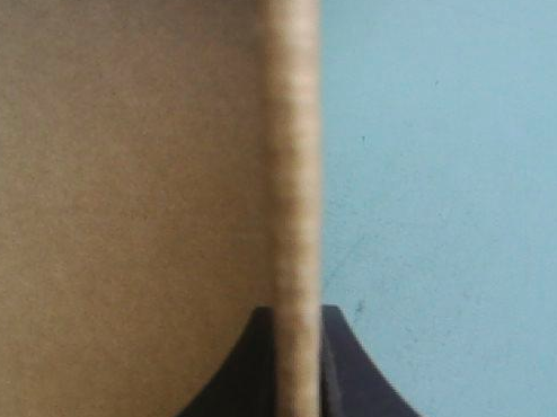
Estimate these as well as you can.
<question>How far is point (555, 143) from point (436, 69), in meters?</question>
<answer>0.121 meters.</answer>
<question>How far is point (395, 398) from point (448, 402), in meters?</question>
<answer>0.350 meters.</answer>
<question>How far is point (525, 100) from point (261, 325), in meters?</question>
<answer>0.461 meters.</answer>
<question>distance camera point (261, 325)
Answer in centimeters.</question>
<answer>10.8 centimeters.</answer>
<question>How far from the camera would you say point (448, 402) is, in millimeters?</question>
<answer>400 millimeters.</answer>
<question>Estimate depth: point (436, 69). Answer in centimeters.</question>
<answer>50.6 centimeters.</answer>
